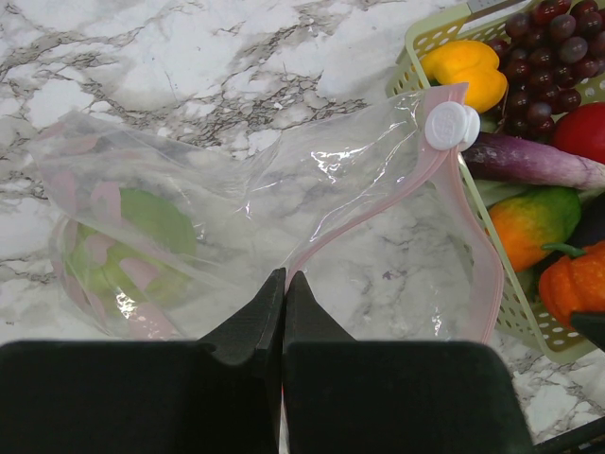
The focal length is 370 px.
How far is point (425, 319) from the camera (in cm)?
36.5
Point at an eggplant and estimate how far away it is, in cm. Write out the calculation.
Position in the image: (496, 158)
Opposite edges: (532, 184), (536, 142)
Span in pixels = √((536 - 532)² + (184 - 142)²) = 42 px
Physical span ≈ 3.6 cm
Distance = focal length · physical span / span in pixels = 370 · 3.6 / 42 = 31.7 cm
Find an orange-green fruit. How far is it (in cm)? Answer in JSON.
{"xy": [541, 217], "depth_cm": 32.1}
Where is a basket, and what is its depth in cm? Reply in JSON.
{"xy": [524, 319], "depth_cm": 29.7}
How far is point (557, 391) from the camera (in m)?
0.376
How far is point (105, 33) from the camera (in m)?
0.346
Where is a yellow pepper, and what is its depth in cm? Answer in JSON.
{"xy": [471, 61], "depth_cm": 30.9}
